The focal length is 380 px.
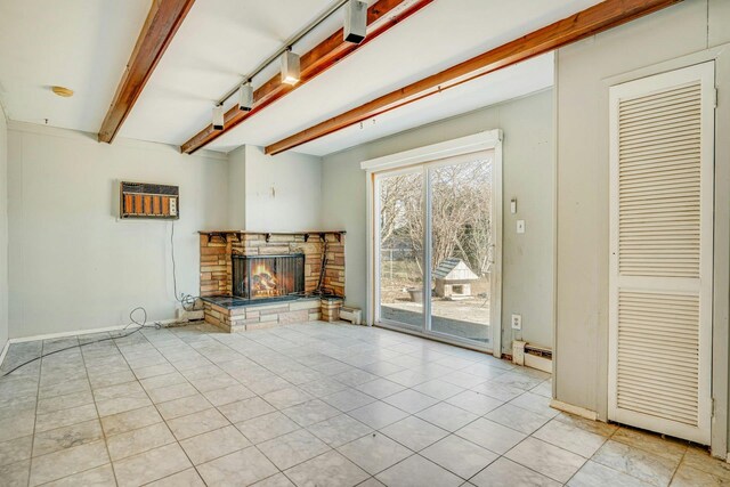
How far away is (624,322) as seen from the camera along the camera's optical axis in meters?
2.40

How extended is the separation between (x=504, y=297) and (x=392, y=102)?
2190mm

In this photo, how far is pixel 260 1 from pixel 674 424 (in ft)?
11.4

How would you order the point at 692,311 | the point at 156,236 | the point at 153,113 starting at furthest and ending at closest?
1. the point at 156,236
2. the point at 153,113
3. the point at 692,311

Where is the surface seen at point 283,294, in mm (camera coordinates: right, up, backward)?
(-1228, -773, -5711)

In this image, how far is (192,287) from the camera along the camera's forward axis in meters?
5.60

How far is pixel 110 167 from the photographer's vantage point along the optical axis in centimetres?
499

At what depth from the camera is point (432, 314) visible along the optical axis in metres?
4.61

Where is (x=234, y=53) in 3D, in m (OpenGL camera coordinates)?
(-0.97, 1.41, -2.81)

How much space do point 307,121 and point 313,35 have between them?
1.87 m

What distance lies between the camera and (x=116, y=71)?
3.17m

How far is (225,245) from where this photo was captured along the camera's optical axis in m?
5.88

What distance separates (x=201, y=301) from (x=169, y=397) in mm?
2936

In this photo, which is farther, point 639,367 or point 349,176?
point 349,176

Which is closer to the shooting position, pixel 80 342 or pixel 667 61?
pixel 667 61

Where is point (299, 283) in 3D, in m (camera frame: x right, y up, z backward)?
(-1.02, -0.62, -5.89)

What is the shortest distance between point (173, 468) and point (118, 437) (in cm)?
59

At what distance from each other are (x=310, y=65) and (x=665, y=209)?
97.3 inches

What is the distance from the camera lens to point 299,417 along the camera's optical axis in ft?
8.36

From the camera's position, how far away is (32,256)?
450 centimetres

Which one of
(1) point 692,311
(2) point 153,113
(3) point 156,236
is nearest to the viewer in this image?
(1) point 692,311

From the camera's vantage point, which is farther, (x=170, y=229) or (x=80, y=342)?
(x=170, y=229)

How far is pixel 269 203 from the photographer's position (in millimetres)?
5633
